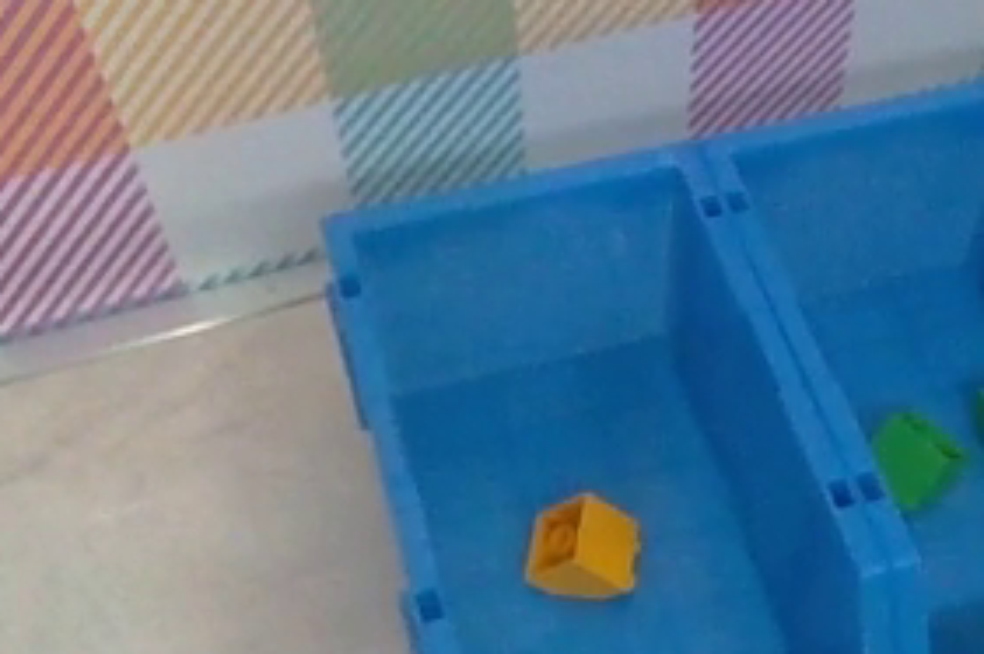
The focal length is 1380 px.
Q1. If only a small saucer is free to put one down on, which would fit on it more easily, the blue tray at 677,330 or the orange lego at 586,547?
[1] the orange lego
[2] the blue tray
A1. 1

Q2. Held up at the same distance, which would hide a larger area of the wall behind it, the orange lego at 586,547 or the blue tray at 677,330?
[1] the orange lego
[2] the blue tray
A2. 2

